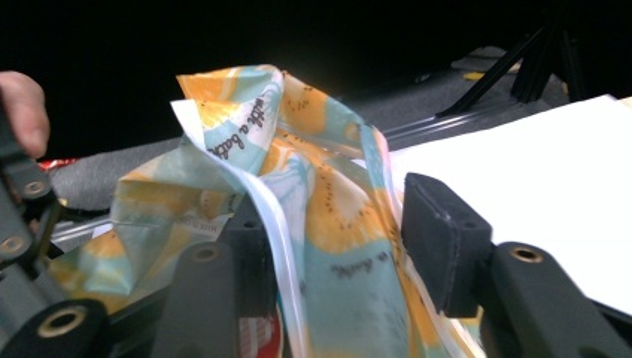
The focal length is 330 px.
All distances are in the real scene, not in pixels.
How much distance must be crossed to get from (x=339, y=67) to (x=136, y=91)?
0.768m

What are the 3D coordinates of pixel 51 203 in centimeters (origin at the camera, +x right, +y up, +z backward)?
(-8.5, -0.8, -10.3)

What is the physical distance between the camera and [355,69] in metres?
1.351

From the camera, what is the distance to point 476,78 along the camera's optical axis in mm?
1463

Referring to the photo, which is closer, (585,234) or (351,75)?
(585,234)

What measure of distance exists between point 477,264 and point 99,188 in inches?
60.43

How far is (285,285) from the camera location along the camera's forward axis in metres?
0.079

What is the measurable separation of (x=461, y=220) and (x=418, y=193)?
0.018m

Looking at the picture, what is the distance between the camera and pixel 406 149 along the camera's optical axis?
304 millimetres

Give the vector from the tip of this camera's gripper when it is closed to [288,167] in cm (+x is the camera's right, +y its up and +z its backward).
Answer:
(-1.8, 1.0, -0.3)

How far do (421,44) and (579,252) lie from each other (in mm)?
1314

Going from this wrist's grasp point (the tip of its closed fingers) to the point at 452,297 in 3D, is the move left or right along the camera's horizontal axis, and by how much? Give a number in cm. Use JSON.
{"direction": "right", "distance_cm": 2.3}

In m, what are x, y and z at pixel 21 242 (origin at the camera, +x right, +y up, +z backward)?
(-0.097, -0.021, -0.106)

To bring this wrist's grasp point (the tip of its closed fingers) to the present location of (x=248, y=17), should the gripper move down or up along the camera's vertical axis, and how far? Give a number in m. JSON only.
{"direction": "up", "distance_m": 0.533}

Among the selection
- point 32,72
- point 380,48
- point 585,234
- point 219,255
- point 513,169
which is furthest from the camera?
point 380,48

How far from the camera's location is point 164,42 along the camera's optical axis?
40.87 inches

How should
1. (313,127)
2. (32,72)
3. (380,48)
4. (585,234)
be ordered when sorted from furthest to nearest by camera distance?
1. (380,48)
2. (32,72)
3. (585,234)
4. (313,127)

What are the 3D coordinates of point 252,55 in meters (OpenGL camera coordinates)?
(-0.225, 0.440, -1.161)

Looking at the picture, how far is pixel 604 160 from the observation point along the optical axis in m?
0.266

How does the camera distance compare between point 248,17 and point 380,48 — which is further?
point 380,48

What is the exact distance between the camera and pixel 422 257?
0.088 m

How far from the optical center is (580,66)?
3.588 ft

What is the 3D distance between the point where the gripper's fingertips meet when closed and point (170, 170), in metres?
0.062

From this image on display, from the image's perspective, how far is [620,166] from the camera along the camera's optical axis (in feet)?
0.852

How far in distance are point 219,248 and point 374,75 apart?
4.727ft

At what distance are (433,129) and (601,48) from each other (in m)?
0.561

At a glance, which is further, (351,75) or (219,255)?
(351,75)
